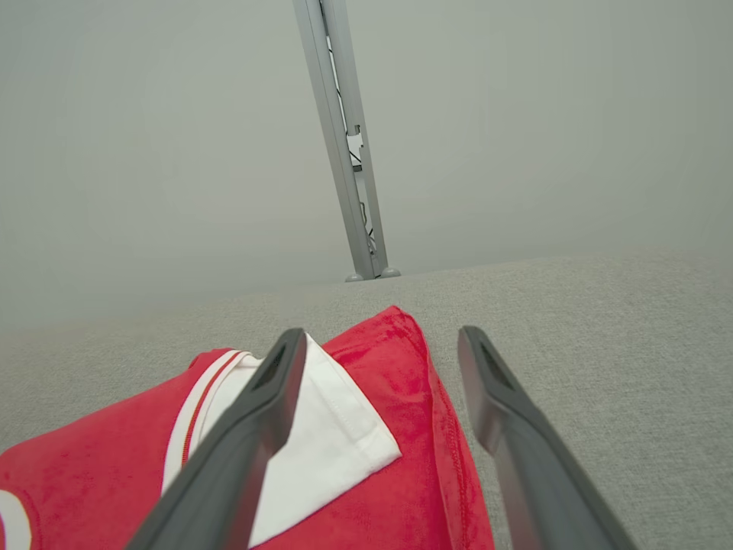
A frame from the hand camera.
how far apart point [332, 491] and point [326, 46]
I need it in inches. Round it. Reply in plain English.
Around 24 inches.
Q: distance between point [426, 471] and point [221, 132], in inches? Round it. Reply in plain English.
It's about 25 inches.
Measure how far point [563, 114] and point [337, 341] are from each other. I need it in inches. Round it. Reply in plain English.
Around 21 inches.
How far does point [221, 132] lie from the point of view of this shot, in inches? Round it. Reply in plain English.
Looks like 25 inches.
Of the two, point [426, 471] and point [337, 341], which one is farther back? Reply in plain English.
That would be point [337, 341].
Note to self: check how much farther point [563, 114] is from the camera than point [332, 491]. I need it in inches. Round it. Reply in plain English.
by 16 inches
